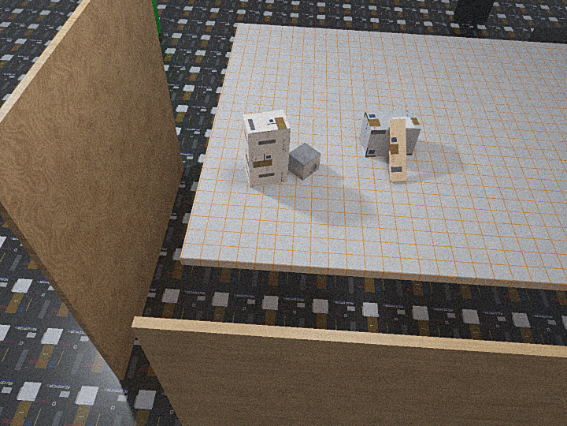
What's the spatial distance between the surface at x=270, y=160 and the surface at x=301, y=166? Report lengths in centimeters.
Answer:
9.4
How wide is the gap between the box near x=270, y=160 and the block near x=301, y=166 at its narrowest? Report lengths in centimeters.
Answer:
1.1
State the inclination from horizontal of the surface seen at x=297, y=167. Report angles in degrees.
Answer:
90
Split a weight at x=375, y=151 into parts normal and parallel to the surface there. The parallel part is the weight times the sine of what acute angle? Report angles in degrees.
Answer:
90
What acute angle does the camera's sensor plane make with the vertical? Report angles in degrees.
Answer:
50
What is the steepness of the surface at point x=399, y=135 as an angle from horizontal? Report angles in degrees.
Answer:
45
